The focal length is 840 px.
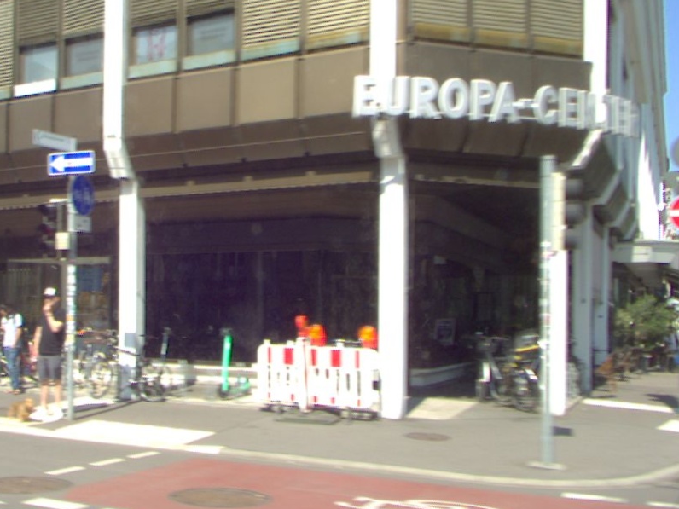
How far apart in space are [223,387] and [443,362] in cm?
538

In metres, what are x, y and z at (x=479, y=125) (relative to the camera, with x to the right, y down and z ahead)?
(1.98, -1.78, 12.88)

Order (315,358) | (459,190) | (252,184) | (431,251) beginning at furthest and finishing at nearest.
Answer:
(431,251)
(459,190)
(252,184)
(315,358)

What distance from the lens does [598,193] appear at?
17.3 meters

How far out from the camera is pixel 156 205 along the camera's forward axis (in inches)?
670

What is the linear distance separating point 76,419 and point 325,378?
3.77m

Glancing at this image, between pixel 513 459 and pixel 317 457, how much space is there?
7.17 ft

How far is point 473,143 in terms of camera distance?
42.5 feet

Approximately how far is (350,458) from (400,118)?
192 inches

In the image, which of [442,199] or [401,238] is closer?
[401,238]

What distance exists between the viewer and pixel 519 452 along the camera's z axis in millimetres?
10314

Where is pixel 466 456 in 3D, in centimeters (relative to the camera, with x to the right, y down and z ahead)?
(141, 222, 987)

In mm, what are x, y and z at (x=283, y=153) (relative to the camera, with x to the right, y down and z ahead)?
(-887, -1491, 13100)

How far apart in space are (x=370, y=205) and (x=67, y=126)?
5.80 metres

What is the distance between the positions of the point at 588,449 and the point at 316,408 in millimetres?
3766

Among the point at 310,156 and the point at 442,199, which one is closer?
the point at 310,156

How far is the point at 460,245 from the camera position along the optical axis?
18949mm

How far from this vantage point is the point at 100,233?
17845mm

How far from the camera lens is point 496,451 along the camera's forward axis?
10.4 m

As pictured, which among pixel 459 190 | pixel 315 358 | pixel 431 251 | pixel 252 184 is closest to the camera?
pixel 315 358

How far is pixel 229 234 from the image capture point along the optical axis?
1658cm

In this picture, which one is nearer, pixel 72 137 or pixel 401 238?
pixel 401 238

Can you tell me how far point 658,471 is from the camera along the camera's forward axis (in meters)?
9.80
